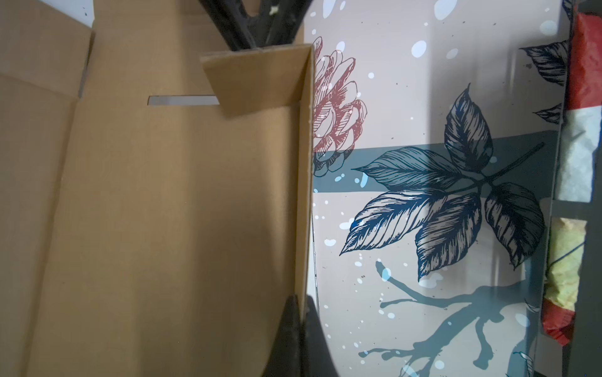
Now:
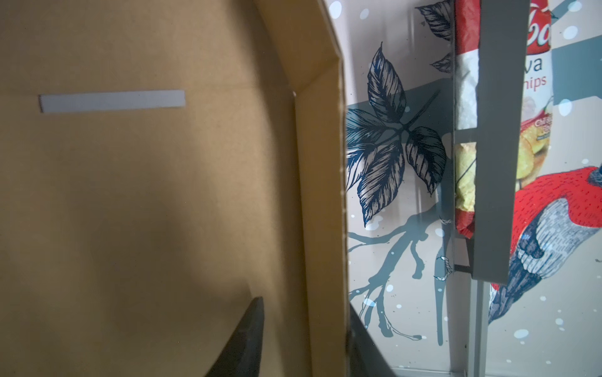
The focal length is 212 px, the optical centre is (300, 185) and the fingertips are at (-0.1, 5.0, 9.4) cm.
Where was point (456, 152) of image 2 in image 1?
[553, 227]
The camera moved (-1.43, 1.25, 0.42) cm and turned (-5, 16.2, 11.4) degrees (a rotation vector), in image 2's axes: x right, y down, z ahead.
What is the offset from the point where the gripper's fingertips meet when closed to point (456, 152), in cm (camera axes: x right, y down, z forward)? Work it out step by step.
Same point in image 1: (553, 227)
Lens distortion: small, but non-square pixels can throw off triangulation
Depth ≈ 26.0 cm
Right of the camera ≈ 19.3 cm
Down from the camera ≈ -3.8 cm
From the fingertips = (right, down, depth) - fingertips = (19.3, -3.8, 26.0) - (-0.1, 5.0, 9.4) = (19.4, -8.8, 16.6) cm
Is that point where the fingertips would close? no
